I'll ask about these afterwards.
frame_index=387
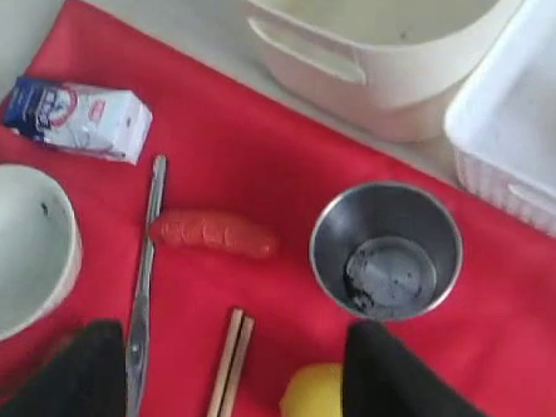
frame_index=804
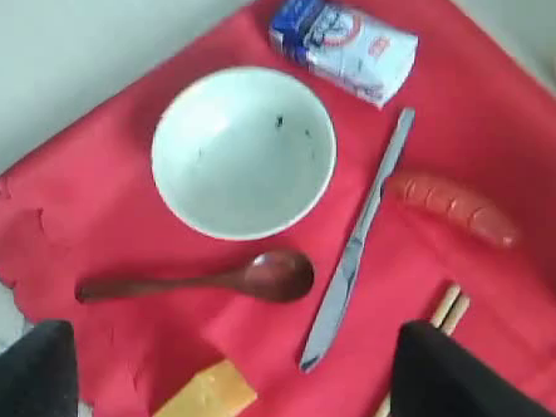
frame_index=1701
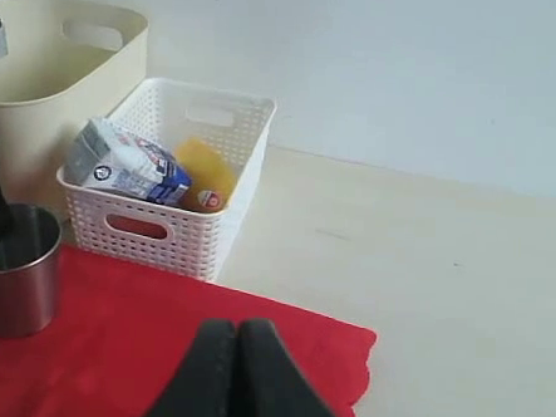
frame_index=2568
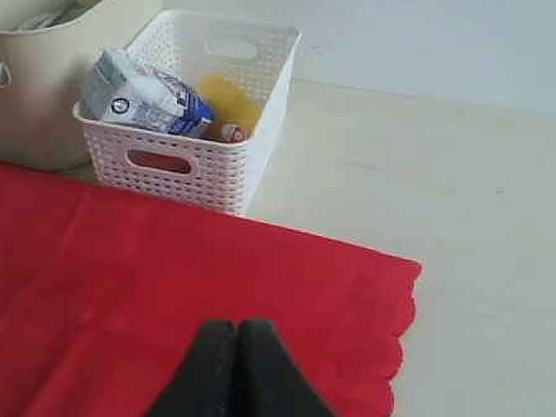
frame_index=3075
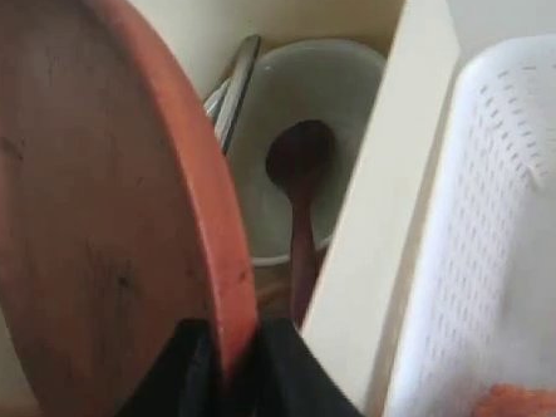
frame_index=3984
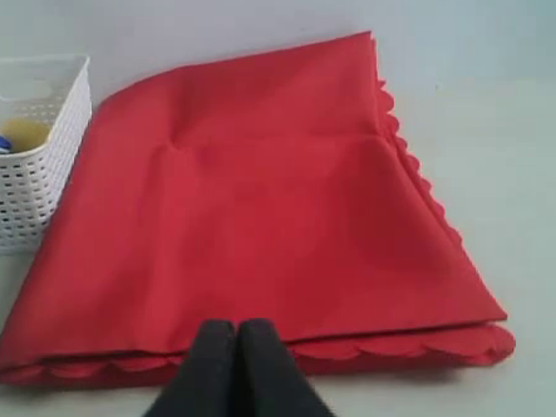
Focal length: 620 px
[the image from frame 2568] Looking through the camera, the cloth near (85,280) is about 0.452 m away.
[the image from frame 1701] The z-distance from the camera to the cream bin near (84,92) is 0.527 m.
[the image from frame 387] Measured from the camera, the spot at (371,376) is 0.101 m away.
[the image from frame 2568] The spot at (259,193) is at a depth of 0.546 m.
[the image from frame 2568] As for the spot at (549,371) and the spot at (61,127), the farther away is the spot at (61,127).
